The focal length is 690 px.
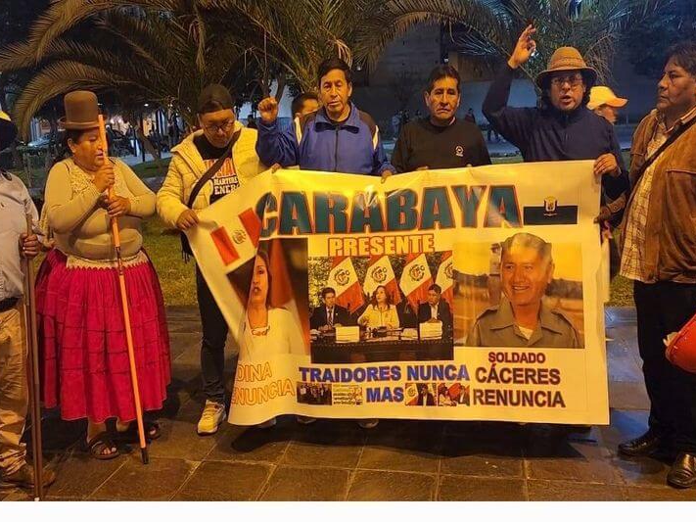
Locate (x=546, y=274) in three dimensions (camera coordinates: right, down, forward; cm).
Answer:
(98, 7, 344)

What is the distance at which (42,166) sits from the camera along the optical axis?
2730 cm

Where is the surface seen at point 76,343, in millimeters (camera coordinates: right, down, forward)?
(-1387, 420, 3502)

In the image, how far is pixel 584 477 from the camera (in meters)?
3.36

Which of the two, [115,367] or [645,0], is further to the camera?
[645,0]

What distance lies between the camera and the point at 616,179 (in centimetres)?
349

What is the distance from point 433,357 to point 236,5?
19.8 feet

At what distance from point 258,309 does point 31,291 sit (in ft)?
3.56

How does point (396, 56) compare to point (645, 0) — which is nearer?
point (645, 0)

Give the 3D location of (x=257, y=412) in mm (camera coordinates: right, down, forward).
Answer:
(-468, 788, 3578)

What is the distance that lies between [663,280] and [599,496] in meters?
1.03

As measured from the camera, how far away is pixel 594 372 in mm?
3402

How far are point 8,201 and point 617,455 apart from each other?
3237 millimetres

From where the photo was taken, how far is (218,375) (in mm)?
4069

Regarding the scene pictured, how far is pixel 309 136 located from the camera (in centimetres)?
371

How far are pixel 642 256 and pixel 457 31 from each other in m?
8.87

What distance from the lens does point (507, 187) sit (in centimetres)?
346

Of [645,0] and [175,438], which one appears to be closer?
[175,438]

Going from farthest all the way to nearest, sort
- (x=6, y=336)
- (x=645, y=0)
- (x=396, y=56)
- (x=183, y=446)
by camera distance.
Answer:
(x=396, y=56)
(x=645, y=0)
(x=183, y=446)
(x=6, y=336)

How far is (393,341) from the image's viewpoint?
3.54m

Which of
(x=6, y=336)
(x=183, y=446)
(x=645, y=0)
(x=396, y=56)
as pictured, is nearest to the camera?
(x=6, y=336)

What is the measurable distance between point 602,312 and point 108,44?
10025 millimetres

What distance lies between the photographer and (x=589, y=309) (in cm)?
341
